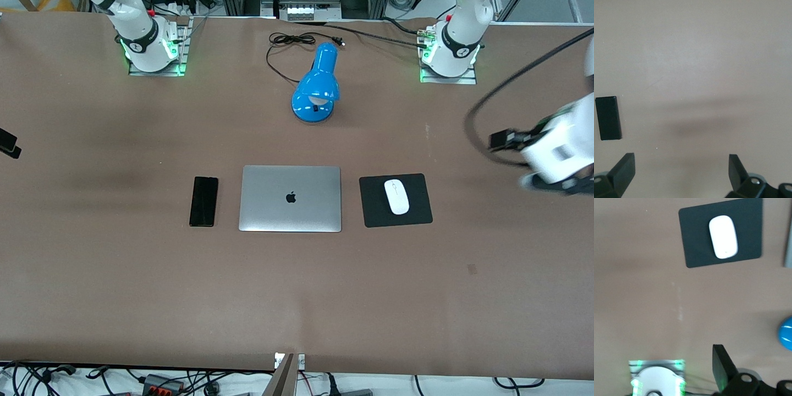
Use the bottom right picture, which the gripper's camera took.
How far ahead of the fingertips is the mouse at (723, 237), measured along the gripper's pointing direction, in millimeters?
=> Still 372 millimeters.
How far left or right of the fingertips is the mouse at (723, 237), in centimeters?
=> It's 15.6 centimeters to the right.
